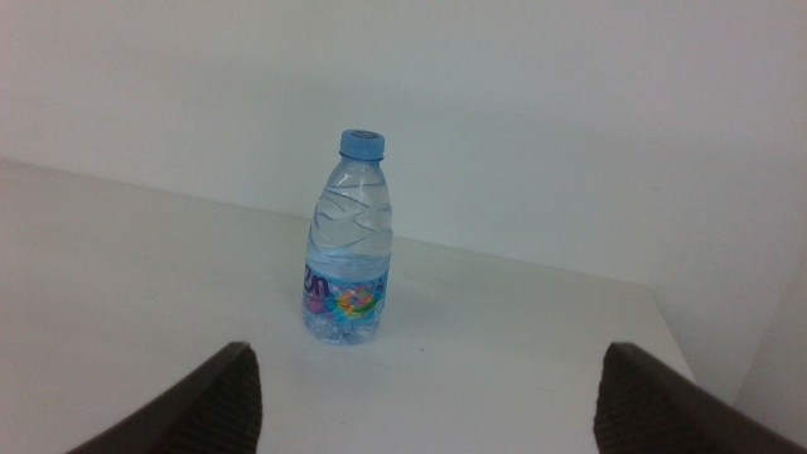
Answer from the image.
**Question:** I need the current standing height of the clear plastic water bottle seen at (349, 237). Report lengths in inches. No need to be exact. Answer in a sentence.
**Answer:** The clear plastic water bottle seen at (349, 237) stands 7 in high.

